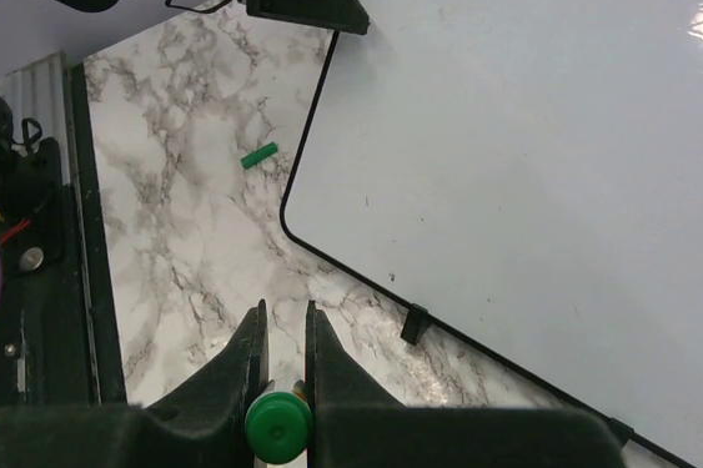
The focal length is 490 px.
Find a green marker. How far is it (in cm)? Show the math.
Position in the image: (277, 416)
Edge pixels: (279, 391), (279, 463)
Size in pixels = 463 − 391 = 72 px
True size ≈ 1.1 cm
Distance = focal length × true size / size in pixels = 490 × 1.1 / 72 = 7.5 cm
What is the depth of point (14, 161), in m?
0.513
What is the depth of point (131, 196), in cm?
54.6
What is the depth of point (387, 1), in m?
0.359
